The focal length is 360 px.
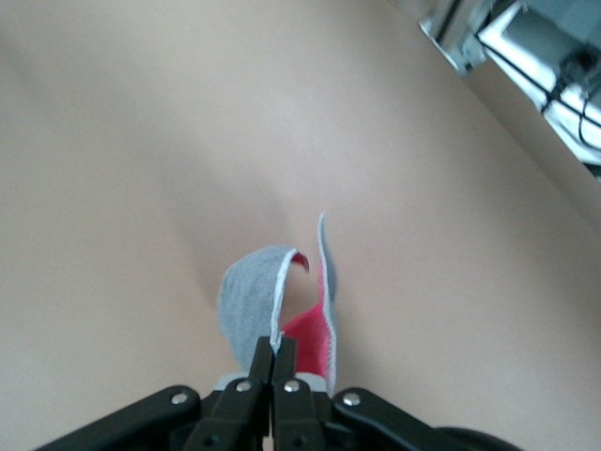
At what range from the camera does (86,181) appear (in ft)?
1.567

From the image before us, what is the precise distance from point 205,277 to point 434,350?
0.292 meters

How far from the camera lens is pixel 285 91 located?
1.520 feet

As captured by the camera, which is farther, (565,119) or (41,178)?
(41,178)

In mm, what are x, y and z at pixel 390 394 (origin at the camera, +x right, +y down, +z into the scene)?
(104, 199, 430)

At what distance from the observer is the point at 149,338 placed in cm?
45.6

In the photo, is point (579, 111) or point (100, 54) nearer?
point (579, 111)

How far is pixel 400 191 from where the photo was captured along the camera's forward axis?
0.444 meters

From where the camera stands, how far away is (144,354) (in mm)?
456

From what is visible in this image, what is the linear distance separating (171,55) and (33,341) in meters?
0.416

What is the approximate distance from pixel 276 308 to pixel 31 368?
1.578 ft

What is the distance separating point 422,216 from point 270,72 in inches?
10.39

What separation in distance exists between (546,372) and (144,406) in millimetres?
469

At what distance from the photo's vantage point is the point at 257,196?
18.06 inches

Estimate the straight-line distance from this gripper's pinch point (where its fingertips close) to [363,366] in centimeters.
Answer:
30.3

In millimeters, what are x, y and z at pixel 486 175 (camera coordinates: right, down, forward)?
(222, -63, 437)

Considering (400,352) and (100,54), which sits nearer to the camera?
(400,352)

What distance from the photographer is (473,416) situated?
16.58 inches

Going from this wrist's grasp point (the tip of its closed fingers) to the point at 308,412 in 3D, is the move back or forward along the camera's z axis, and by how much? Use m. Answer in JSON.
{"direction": "back", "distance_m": 0.060}

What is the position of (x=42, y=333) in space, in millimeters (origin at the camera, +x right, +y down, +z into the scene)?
(-339, 138, 469)

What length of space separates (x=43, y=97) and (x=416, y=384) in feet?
2.006

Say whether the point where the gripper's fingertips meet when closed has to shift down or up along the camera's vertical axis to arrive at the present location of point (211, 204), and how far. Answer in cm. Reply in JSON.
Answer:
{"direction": "up", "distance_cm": 8.8}

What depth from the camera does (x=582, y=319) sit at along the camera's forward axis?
418mm

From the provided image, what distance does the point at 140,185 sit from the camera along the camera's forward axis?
47.1 cm

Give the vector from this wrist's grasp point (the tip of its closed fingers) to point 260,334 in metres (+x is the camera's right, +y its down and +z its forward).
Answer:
(-0.008, -0.011, 0.000)
